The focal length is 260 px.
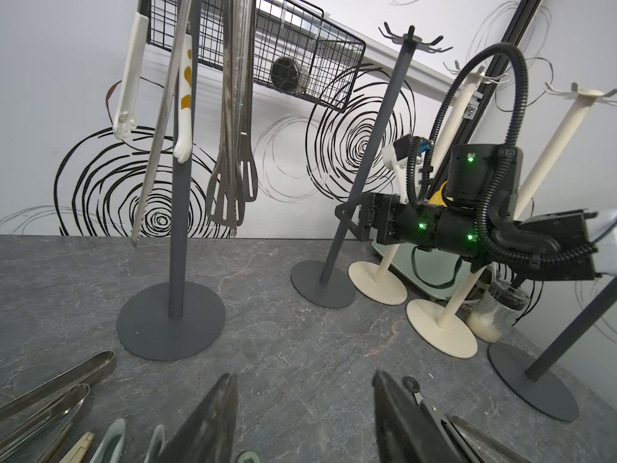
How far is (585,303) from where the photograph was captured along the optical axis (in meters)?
0.55

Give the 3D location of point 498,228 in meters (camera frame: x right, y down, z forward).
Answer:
(0.203, -0.003, 0.282)

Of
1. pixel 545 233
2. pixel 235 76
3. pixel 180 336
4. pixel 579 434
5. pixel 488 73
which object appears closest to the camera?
pixel 235 76

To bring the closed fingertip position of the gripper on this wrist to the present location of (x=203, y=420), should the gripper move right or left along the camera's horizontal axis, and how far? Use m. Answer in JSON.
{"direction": "left", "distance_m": 0.026}

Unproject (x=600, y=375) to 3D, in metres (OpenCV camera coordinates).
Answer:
(0.586, 0.270, 0.527)

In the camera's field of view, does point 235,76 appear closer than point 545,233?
Yes

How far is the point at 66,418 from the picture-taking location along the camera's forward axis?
0.743 ft

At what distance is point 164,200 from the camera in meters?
0.53

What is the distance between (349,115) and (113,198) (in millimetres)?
522

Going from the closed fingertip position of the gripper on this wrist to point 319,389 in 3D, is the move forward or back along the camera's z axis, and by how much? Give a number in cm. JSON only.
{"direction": "forward", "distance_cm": 25.0}

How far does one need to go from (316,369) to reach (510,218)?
0.30m

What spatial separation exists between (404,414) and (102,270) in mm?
488

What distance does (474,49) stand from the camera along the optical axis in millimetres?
655

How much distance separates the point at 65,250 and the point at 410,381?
0.59m

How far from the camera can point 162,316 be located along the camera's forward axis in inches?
14.30

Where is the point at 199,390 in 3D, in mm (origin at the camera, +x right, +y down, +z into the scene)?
(-128, 176, 300)

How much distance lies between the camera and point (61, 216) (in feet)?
1.50

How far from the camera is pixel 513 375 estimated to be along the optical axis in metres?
0.47

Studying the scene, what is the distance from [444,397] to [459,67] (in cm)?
68.3

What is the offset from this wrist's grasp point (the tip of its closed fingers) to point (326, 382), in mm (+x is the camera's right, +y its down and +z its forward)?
(27, 144, 260)

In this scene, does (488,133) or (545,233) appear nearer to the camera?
(545,233)

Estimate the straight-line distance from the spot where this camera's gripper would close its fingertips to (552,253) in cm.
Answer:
28.1

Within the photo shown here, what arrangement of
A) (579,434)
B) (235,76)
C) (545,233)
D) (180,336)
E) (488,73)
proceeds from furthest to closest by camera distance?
(488,73) → (579,434) → (180,336) → (545,233) → (235,76)

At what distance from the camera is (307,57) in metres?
0.49

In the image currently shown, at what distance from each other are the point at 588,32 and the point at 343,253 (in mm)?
682

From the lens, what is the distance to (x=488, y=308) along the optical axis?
0.52 meters

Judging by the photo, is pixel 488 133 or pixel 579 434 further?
pixel 488 133
